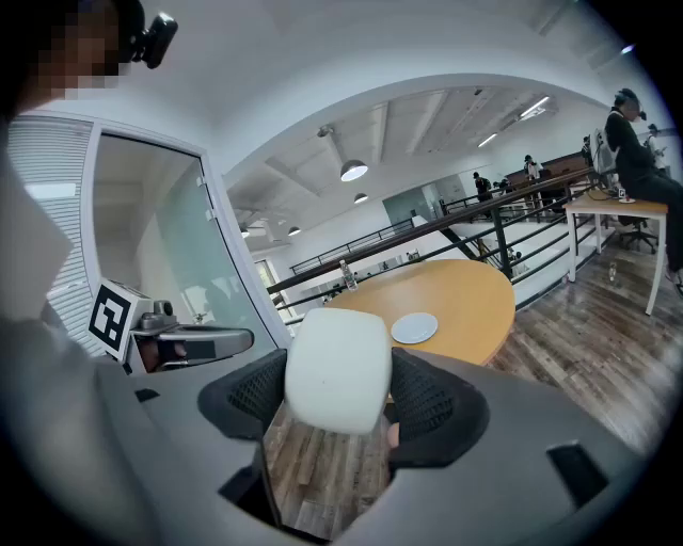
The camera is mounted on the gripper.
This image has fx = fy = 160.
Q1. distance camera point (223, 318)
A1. approx. 1034 mm

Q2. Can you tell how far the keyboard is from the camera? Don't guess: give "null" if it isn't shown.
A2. null

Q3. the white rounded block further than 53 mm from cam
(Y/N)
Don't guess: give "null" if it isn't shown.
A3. Y

